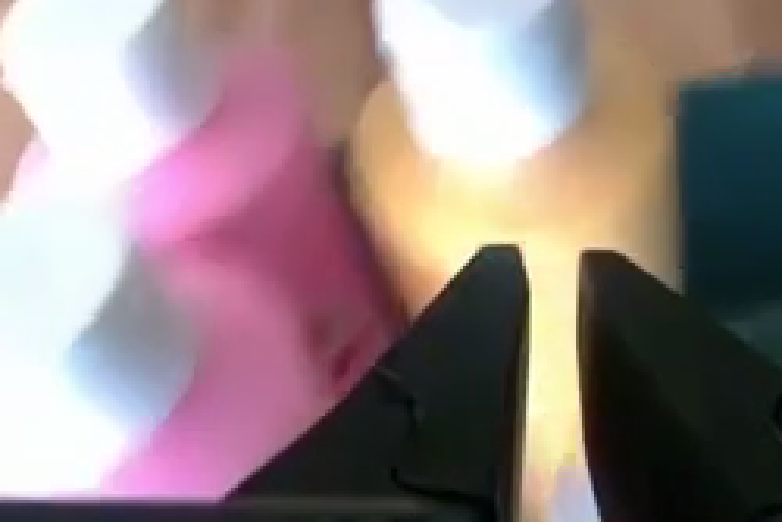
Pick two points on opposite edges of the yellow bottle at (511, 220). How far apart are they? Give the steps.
Physical size ≈ 4.6 cm
Edges: (397, 280), (671, 137)
Apparent size = √((671 − 397)² + (280 − 137)²) = 309 px
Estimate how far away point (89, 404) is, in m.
0.111
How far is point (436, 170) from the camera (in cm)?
14.4
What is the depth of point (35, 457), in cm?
11.4
